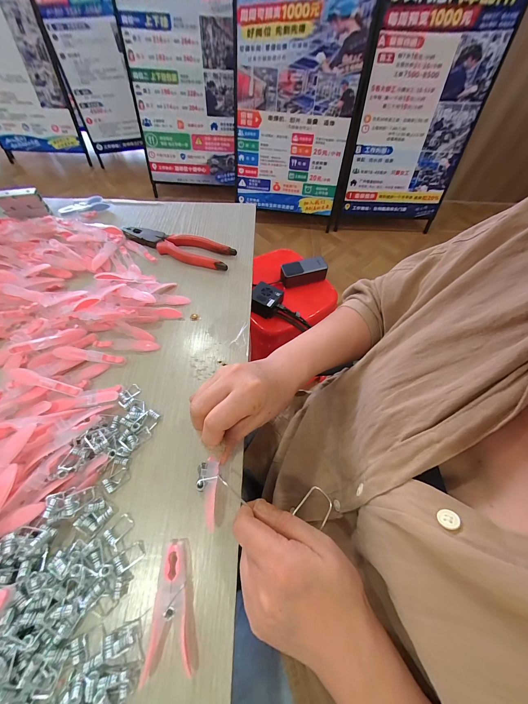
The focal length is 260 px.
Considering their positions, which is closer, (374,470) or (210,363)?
(374,470)

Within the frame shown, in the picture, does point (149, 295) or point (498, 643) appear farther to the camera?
point (149, 295)

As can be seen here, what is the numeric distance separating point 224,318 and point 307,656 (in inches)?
12.16

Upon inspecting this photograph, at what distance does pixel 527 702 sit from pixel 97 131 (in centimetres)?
271.9

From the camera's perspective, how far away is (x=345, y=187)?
1398 mm

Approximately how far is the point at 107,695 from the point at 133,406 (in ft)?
0.686

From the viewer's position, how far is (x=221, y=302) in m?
0.353

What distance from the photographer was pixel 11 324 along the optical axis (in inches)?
12.75

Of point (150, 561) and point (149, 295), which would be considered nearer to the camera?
point (150, 561)

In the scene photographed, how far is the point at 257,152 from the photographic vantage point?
52.15 inches

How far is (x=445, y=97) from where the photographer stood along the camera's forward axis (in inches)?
49.68

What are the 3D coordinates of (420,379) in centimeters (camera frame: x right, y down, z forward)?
(12.4, 2.2, 20.6)

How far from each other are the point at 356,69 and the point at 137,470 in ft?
6.116

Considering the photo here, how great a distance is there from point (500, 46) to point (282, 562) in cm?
223.6

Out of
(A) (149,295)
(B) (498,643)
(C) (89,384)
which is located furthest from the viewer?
(A) (149,295)

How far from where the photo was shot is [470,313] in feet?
0.636

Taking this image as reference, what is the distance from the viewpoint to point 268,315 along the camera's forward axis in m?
0.672

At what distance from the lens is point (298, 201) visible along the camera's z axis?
4.679ft

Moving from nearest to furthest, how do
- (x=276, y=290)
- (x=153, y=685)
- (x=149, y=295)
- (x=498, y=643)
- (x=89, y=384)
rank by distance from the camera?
(x=498, y=643)
(x=153, y=685)
(x=89, y=384)
(x=149, y=295)
(x=276, y=290)

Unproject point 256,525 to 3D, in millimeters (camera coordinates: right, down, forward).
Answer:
(-6, 130, 194)

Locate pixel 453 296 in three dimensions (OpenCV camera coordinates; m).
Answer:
(0.155, -0.045, 0.212)

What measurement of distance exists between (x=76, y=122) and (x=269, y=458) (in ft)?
8.466

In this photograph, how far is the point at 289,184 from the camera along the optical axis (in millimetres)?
1384
